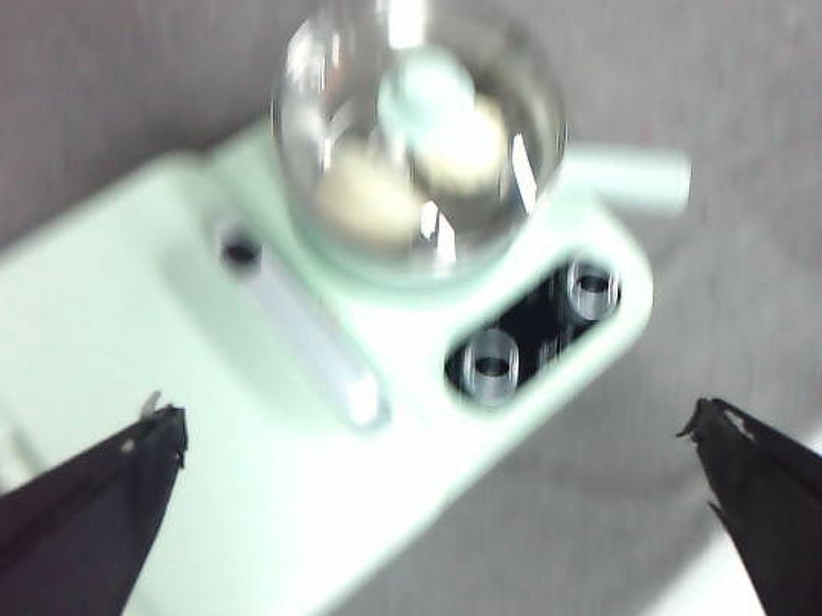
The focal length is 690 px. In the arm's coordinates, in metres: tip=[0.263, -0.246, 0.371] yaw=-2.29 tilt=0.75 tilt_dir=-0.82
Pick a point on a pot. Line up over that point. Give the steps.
Pot: at (418, 121)
Spot straight below the gripper: (402, 501)
Offset right in the picture ≈ 0.000 m
Offset up in the picture ≈ 0.167 m
Picture right, in the arm's axes = (cos(yaw), sin(yaw)) = (cos(-2.29), sin(-2.29)) = (-0.659, -0.752)
Picture up, in the arm's axes = (-sin(yaw), cos(yaw)) = (0.752, -0.659)
Move = offset right · picture right + offset up · picture up = 0.000 · (-0.659, -0.752) + 0.167 · (0.752, -0.659) = (0.126, -0.110) m
Target = tip + move = (0.263, -0.246) + (0.126, -0.110) = (0.389, -0.356) m
Length of the move = √(0.126² + (-0.110)²) = 0.167 m
Lined up to begin with (within 0.02 m)? 0.167 ≥ 0.02, so no
